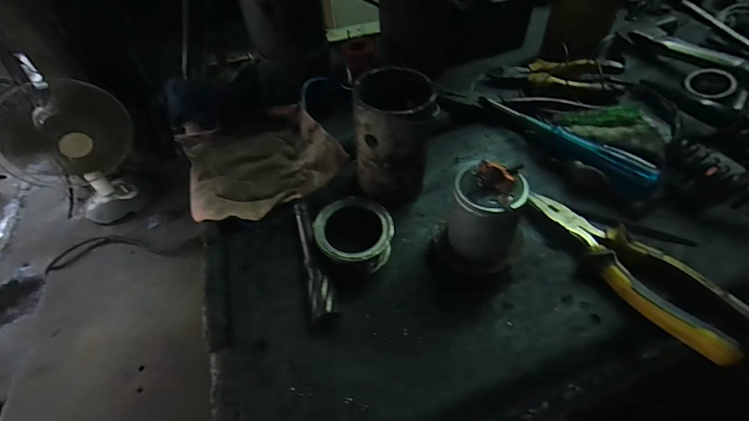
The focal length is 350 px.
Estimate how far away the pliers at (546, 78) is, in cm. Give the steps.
Edge pixels: (490, 70), (618, 73)
Physical span across the line of sight ≈ 15.9 cm
Span in pixels = sqrt((618 - 490)^2 + (73 - 70)^2) = 128 px
Distance = focal length * physical span / span in pixels = 350 * 15.9 / 128 = 43.5 cm
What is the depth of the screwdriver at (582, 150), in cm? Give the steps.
Edge pixels: (478, 99), (656, 187)
Physical span across the line of sight ≈ 20.4 cm
Span in pixels = sqrt((656 - 478)^2 + (187 - 99)^2) = 199 px
Distance = focal length * physical span / span in pixels = 350 * 20.4 / 199 = 35.9 cm
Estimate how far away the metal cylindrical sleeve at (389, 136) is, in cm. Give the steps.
Edge pixels: (393, 67), (399, 206)
Physical span across the line of sight ≈ 12.5 cm
Span in pixels = sqrt((399 - 393)^2 + (206 - 67)^2) = 139 px
Distance = focal length * physical span / span in pixels = 350 * 12.5 / 139 = 31.5 cm
